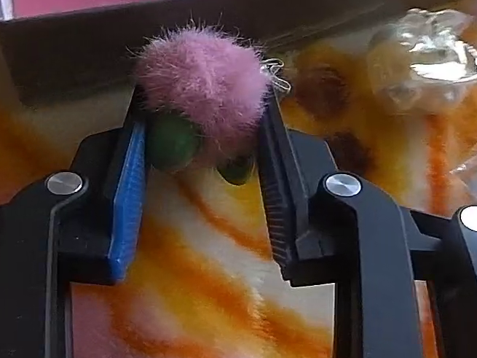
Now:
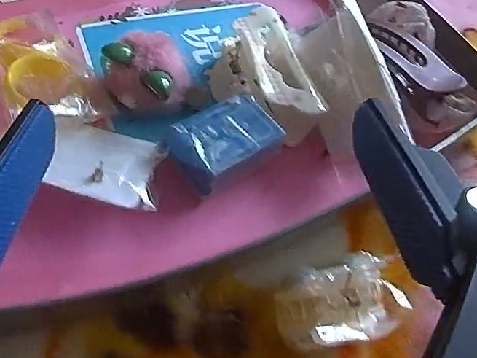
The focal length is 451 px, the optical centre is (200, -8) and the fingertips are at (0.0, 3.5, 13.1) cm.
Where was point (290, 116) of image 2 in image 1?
out of view
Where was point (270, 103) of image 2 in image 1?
out of view
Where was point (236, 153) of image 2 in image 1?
out of view
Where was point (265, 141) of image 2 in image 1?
out of view
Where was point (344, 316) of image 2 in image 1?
[435, 61]
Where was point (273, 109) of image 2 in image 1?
out of view
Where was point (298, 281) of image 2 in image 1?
[388, 35]
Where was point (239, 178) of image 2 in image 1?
out of view
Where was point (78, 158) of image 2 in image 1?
out of view
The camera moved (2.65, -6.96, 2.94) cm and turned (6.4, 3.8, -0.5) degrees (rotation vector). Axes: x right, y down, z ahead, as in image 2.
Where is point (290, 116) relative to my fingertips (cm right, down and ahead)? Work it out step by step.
In image 1: out of view, so can't triangulate
Depth by eye ≈ 19.5 cm
Right of the camera ≈ 4.1 cm
Down from the camera ≈ 5.6 cm
Offset = (right, down, depth) - fingertips = (4.1, 5.6, 19.5) - (0.0, 3.5, 13.1) = (4.1, 2.1, 6.4) cm
Would closing now pinch that exact spot? no
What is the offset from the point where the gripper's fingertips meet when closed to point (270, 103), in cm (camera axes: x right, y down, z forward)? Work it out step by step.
In image 1: out of view, so can't triangulate
Depth by eye ≈ 19.8 cm
Right of the camera ≈ 3.2 cm
Down from the camera ≈ 5.1 cm
Offset = (right, down, depth) - fingertips = (3.2, 5.1, 19.8) - (0.0, 3.5, 13.1) = (3.2, 1.6, 6.7) cm
Would closing now pinch that exact spot? no
